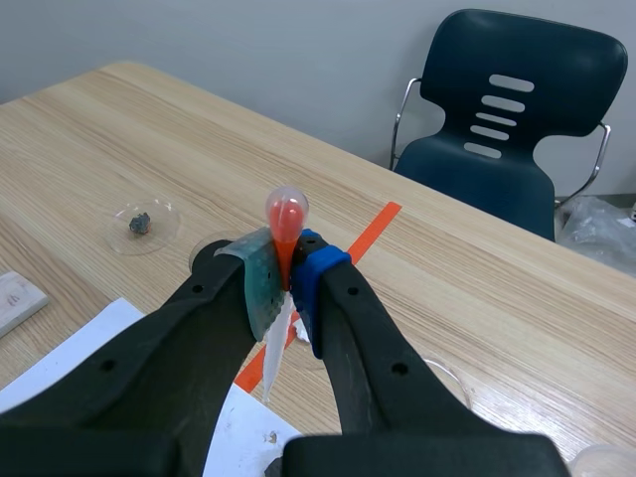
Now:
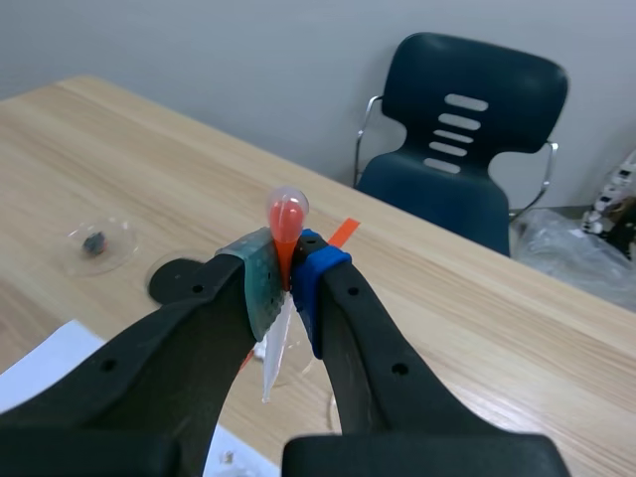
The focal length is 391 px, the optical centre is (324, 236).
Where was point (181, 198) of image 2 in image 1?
[222, 180]
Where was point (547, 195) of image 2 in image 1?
[595, 182]
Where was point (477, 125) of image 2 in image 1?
[521, 107]
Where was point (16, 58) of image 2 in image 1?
[63, 46]
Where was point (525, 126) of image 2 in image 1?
[575, 108]
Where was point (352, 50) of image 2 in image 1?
[391, 30]
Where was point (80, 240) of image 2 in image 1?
[127, 221]
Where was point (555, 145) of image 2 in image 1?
[608, 128]
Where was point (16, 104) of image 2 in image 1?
[65, 90]
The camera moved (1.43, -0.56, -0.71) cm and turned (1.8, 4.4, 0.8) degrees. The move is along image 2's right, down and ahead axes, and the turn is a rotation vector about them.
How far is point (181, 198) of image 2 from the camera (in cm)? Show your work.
In image 1: (222, 180)
Lens distortion: small
With the camera's turn undone = (222, 180) rotated by (-1.8, -4.4, -0.8) degrees = (189, 193)
Disparity in x = 189 - 181 = 8 px, too small to triangulate
Estimated depth ≈ 56.0 cm
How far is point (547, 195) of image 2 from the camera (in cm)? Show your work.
In image 1: (595, 182)
Lens distortion: small
With the camera's turn undone = (595, 182) rotated by (-1.8, -4.4, -0.8) degrees = (551, 193)
Disparity in x = 551 - 547 = 4 px, too small to triangulate
Estimated depth ≈ 161.2 cm
